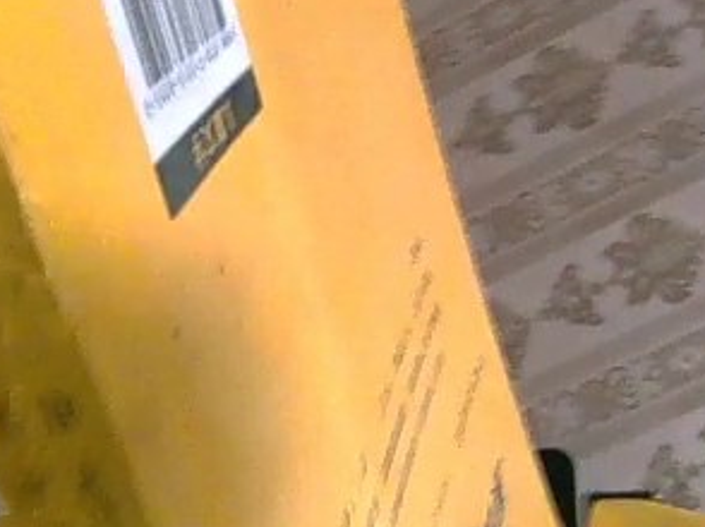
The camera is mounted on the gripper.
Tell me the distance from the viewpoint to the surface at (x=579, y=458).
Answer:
68 cm
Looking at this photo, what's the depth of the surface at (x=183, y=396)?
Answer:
9 cm
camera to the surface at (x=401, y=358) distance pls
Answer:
16 cm
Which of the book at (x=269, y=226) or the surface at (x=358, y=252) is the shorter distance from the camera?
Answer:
the book at (x=269, y=226)
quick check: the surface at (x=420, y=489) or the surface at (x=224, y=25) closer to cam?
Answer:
the surface at (x=224, y=25)
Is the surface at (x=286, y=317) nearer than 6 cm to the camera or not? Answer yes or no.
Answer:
no
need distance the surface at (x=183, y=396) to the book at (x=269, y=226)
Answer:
3 cm
